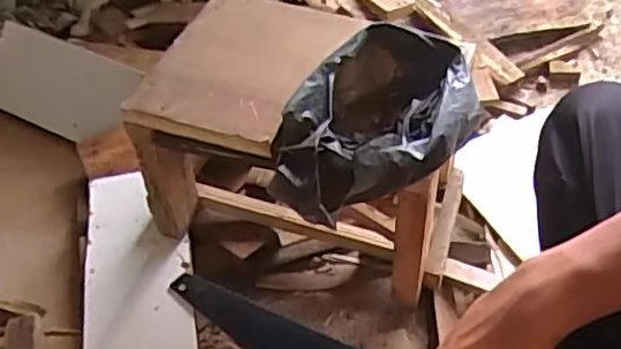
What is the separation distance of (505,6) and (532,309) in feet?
2.997

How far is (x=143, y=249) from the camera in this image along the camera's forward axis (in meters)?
0.893

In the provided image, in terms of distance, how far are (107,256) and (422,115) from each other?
44.0cm

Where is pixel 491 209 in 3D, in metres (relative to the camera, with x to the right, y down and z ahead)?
(0.298, 0.057, 1.132)

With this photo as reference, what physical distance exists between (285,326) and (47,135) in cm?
53.8

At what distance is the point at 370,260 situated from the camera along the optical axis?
0.886 metres

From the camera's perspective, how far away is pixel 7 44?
117.8cm

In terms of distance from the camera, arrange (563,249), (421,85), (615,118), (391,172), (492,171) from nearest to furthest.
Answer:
1. (563,249)
2. (615,118)
3. (391,172)
4. (421,85)
5. (492,171)

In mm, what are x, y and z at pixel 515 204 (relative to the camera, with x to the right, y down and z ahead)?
(338, 49, 1129)

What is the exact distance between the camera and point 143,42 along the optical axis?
1.235m

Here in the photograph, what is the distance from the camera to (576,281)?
421 millimetres

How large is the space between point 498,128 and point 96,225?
1.877 ft

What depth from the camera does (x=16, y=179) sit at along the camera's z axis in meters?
1.078

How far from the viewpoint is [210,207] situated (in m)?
0.911

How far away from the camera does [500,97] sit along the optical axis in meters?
1.082

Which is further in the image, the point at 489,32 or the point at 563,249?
the point at 489,32

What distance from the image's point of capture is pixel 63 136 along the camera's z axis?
1.112 metres

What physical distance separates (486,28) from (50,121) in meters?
0.715

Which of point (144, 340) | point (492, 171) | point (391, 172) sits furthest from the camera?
point (492, 171)

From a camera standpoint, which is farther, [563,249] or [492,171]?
[492,171]

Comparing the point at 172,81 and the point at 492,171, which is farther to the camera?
the point at 492,171

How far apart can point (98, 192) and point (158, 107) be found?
25.6cm

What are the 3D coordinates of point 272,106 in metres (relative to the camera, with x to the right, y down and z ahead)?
(-0.036, -0.069, 0.724)
